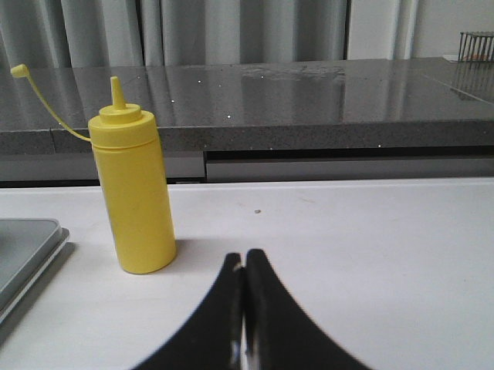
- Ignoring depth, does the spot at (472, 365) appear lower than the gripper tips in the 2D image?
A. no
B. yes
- B
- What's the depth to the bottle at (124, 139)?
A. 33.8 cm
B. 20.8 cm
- A
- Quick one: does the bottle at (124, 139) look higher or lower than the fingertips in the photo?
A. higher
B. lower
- A
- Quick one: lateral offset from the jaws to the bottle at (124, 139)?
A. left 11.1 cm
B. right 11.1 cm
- A
